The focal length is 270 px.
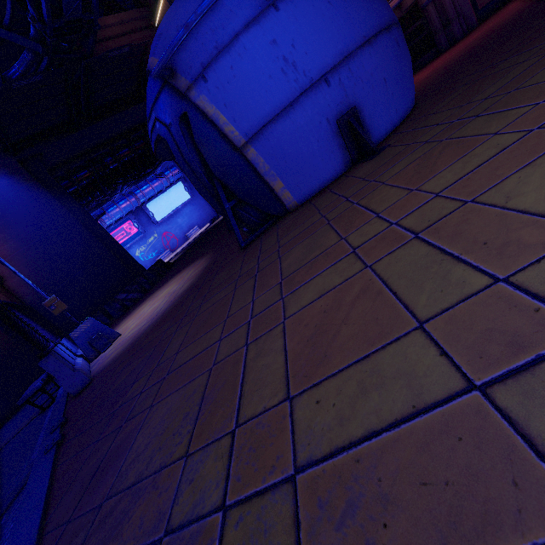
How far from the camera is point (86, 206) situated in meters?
21.6

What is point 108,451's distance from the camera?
2727 mm

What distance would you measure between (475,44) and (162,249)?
37.4m

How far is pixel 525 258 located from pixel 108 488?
330 centimetres

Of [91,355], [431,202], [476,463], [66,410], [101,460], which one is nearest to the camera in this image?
[476,463]

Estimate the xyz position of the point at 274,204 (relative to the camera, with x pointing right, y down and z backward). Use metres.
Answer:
(0.05, -1.56, -6.29)

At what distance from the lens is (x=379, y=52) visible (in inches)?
212

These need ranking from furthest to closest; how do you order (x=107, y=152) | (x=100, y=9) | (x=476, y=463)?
(x=107, y=152) > (x=100, y=9) > (x=476, y=463)

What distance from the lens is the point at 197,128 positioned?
18.7ft

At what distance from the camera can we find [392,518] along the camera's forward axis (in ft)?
3.07

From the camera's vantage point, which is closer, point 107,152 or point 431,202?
point 431,202

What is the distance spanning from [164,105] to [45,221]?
13.4m

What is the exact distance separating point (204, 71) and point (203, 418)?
19.3 feet

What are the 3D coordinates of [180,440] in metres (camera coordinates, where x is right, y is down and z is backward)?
(-0.71, 1.29, -2.09)

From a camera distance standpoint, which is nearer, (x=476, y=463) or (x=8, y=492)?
(x=476, y=463)

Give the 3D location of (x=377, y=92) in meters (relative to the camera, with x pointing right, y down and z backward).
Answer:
(2.12, -3.63, -5.50)

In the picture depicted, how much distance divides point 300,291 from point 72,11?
650 inches

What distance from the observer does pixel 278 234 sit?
5402mm

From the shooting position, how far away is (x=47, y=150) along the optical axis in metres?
15.7

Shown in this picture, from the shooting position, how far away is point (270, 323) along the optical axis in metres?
2.65

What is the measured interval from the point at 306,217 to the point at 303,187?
1.29m

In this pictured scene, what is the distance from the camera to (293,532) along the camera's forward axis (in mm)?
1096

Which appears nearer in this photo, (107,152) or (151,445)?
(151,445)
